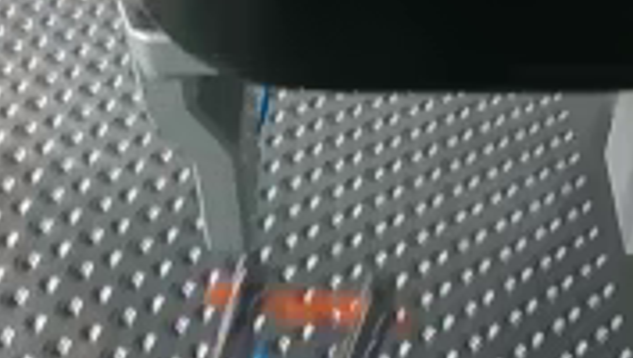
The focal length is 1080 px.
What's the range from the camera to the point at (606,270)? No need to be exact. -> About 51 cm.
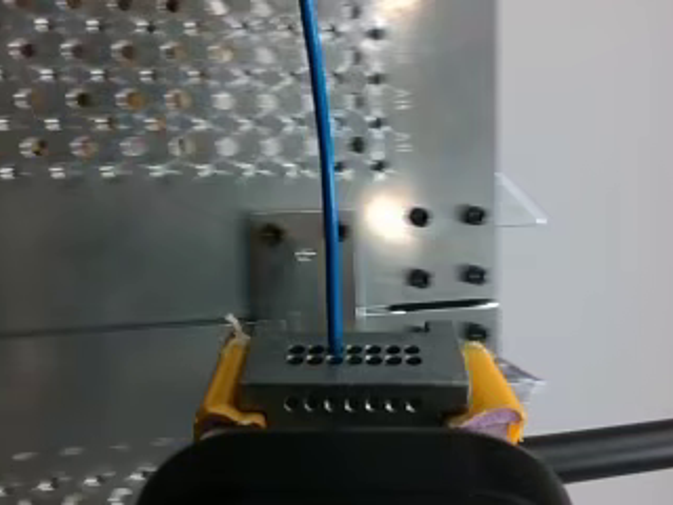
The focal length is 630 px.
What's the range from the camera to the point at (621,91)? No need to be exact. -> About 35 cm.
